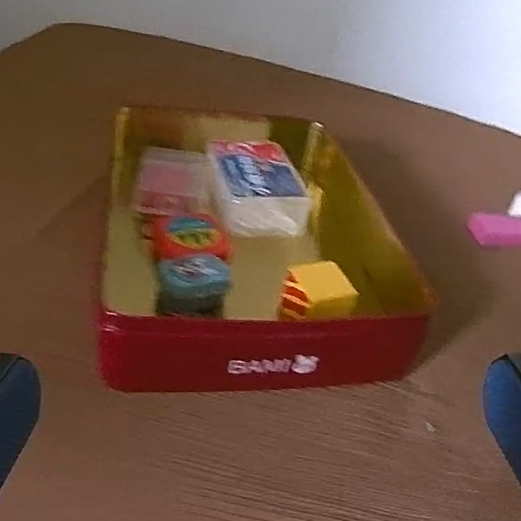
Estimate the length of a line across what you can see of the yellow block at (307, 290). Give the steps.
Physical size ≈ 4.6 cm
Edge pixels: (281, 290), (356, 290)
Size in the image = 356 - 281 = 75 px
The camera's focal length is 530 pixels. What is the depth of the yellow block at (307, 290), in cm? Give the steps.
Distance from the camera = focal length * physical size / size in the image = 530 * 4.6 / 75 = 32.5 cm
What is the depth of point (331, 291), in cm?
32.0
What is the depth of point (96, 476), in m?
0.230
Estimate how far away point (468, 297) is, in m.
0.396
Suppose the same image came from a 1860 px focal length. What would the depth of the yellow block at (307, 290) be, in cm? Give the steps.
Distance from the camera = focal length * physical size / size in the image = 1860 * 4.6 / 75 = 114.1 cm
